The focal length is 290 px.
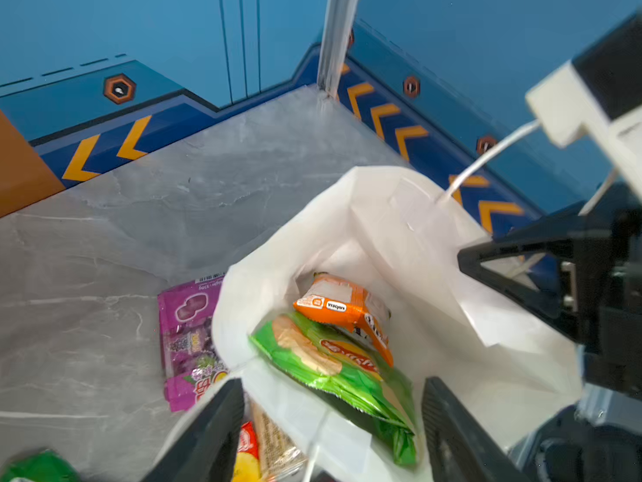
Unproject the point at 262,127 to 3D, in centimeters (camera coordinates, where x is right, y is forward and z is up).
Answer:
(-12.3, 62.0, 22.7)

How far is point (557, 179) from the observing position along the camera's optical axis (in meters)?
0.490

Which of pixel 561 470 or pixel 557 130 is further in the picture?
pixel 561 470

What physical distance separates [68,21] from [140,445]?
484mm

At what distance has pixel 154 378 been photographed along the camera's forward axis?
387mm

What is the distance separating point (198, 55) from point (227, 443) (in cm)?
57.9

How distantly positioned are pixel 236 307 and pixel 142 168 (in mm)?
434

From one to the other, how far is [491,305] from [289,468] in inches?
11.50

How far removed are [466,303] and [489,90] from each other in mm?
448

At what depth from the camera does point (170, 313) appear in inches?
14.22

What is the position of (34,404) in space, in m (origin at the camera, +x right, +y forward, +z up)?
(-0.326, 0.357, -0.174)

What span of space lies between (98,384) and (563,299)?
18.85 inches

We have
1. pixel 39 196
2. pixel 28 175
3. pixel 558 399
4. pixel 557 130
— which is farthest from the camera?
pixel 39 196

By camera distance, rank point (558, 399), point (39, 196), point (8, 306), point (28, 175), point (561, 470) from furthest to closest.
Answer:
1. point (39, 196)
2. point (28, 175)
3. point (8, 306)
4. point (561, 470)
5. point (558, 399)

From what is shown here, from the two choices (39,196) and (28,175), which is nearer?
(28,175)

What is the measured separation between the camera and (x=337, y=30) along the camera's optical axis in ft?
2.108

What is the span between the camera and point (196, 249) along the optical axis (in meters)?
0.472

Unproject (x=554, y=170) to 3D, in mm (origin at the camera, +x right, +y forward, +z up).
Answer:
(408, 486, 116)

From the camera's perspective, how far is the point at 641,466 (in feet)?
0.952

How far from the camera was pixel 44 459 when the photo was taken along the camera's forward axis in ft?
1.089

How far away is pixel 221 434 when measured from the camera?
7.5 cm

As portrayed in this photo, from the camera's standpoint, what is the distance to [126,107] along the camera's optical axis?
48.1cm

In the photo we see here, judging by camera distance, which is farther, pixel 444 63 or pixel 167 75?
pixel 444 63
